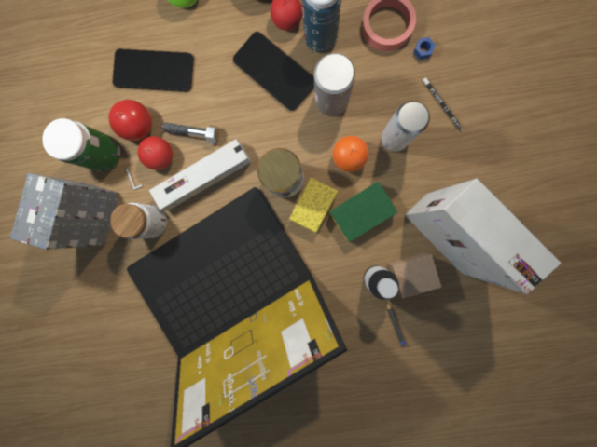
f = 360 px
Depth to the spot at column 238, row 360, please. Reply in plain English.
Measured from the camera, the spot at column 238, row 360 is 59.9 centimetres away.

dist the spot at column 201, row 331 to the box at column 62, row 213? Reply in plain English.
The straight-line distance between the spot at column 201, row 331 and the box at column 62, row 213 is 31.4 centimetres.

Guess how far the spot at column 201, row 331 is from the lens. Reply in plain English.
The z-distance from the camera to the spot at column 201, row 331 is 68.4 centimetres.

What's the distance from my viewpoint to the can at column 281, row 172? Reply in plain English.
Seen from the camera, the can at column 281, row 172 lies at a depth of 58.1 centimetres.

